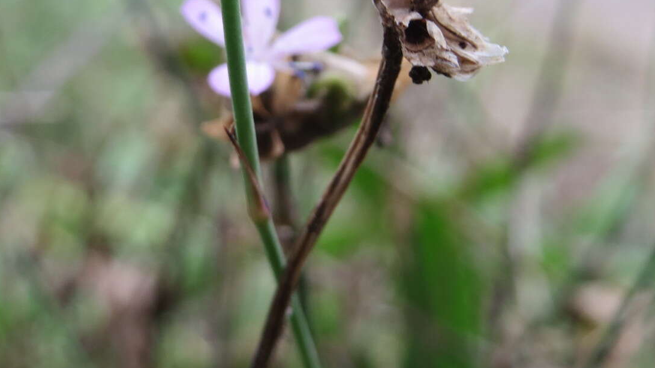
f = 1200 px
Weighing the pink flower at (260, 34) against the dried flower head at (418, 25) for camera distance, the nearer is the dried flower head.
